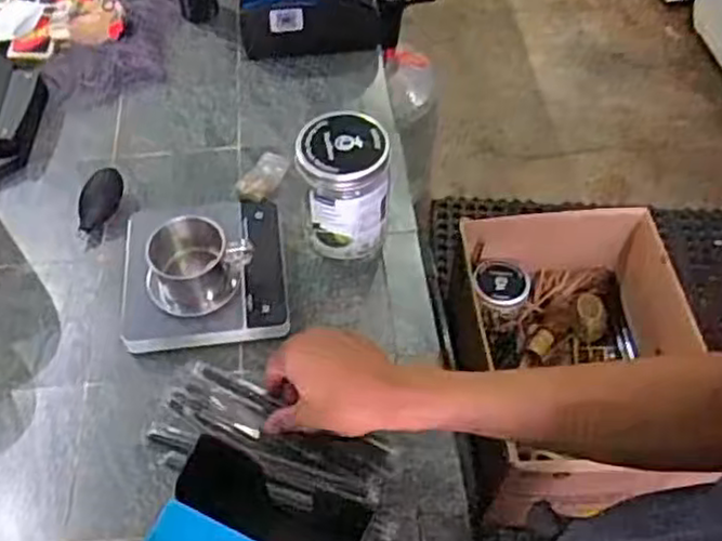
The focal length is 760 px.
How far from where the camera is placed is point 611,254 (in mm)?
1309

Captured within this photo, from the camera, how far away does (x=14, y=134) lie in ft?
2.852

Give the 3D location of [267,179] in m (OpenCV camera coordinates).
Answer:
(-0.106, -0.105, 0.852)

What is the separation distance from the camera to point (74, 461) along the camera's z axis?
2.187ft

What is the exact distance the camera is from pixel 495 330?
131.3 cm

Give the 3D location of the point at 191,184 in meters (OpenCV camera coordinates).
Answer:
(-0.194, -0.099, 0.850)

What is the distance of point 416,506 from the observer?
0.645 m

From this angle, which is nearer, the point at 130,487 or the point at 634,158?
the point at 130,487

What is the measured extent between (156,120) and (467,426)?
56.8 cm

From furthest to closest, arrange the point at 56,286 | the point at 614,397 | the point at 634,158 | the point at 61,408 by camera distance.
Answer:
the point at 634,158 > the point at 56,286 > the point at 61,408 > the point at 614,397

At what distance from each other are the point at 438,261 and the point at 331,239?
0.580 m

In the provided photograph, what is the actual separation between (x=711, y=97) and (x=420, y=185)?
102.6 centimetres

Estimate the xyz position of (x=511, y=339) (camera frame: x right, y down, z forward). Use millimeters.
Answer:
(255, 116, 1315)

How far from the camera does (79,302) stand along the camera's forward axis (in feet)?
2.526

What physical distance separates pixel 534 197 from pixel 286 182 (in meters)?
1.444

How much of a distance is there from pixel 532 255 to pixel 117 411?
81.9 cm

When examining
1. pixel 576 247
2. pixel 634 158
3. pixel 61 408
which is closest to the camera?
pixel 61 408

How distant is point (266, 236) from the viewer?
0.794m

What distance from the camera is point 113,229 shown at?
0.822m

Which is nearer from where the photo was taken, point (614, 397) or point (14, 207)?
point (614, 397)

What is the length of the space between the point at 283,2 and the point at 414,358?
482 millimetres

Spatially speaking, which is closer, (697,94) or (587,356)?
(587,356)

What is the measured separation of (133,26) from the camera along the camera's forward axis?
990 mm
